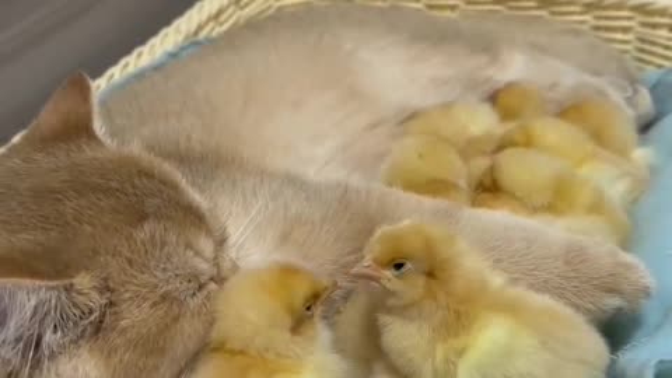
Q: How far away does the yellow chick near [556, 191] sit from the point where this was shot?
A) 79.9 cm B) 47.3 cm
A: A
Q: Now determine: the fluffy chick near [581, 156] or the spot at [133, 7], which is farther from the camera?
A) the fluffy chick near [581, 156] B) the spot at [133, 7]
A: B
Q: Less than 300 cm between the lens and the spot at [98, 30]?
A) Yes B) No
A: A
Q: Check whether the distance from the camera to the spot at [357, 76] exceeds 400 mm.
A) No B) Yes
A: B
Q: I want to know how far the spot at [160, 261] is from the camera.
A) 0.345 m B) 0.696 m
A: B
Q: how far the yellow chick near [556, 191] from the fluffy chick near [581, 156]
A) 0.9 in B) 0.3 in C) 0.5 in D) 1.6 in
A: D
